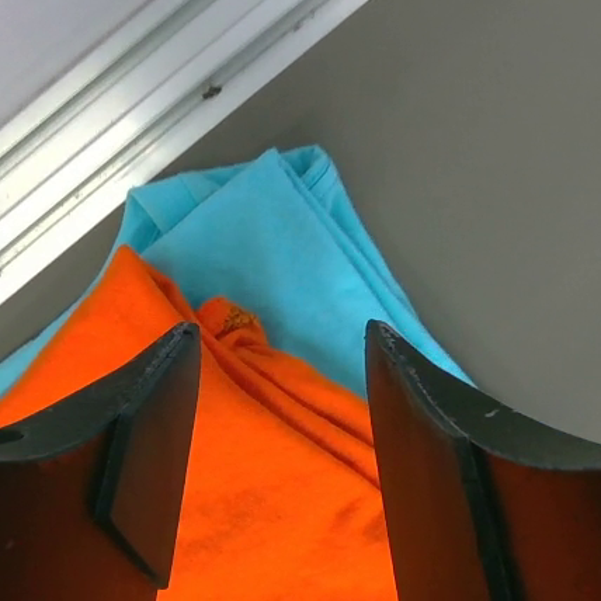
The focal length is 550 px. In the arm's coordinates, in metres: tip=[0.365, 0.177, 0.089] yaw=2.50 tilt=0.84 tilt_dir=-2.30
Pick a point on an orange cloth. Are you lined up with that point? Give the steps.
Orange cloth: pixel (280, 523)
Spot straight below the gripper: (269, 314)
Offset right in the image ≈ 0.001 m
Offset up in the image ≈ -0.064 m
Image right, in the arm's axes = (cos(yaw), sin(yaw)) = (cos(2.50), sin(2.50)) = (-0.801, 0.598)
Image up, in the arm's axes = (-sin(yaw), cos(yaw)) = (-0.598, -0.801)
Move = offset right × image right + offset up × image up = 0.001 × (-0.801, 0.598) + (-0.064) × (-0.598, -0.801) = (0.037, 0.052) m
Target = tip + move = (0.365, 0.177) + (0.037, 0.052) = (0.402, 0.229) m
Length of the move = √(0.037² + 0.052²) = 0.064 m
Lined up (within 0.02 m)? 0.064 ≥ 0.02, so no
